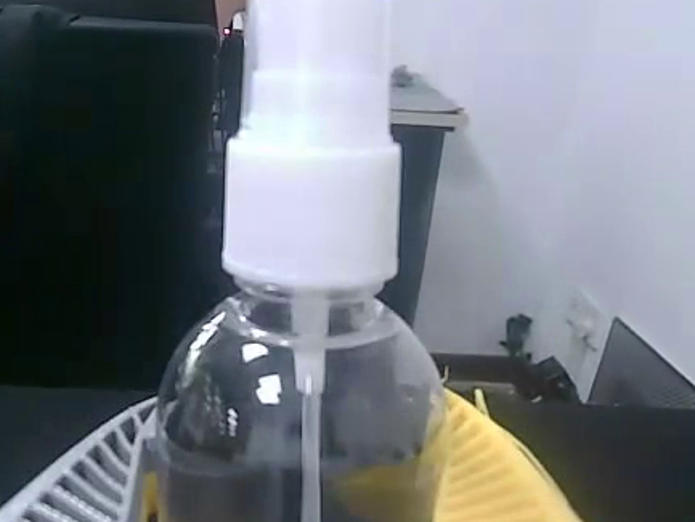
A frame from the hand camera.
Operator: Say whether the surface at (434, 29) sits closer to the lens than the surface at (185, 111) does. (yes/no)
Robot: No
Operator: From where the camera stands, is the surface at (358, 286) or the surface at (544, 320) closer?
Robot: The surface at (358, 286) sits closer.
Operator: What is the distance between the camera and the surface at (493, 355)? In m, please. Roughly is fine.
Robot: Approximately 2.0 metres.
Operator: I'd like the distance from the camera to the surface at (294, 135). In m, please. Roughly is fine.
Robot: The surface at (294, 135) sits about 0.1 metres away.
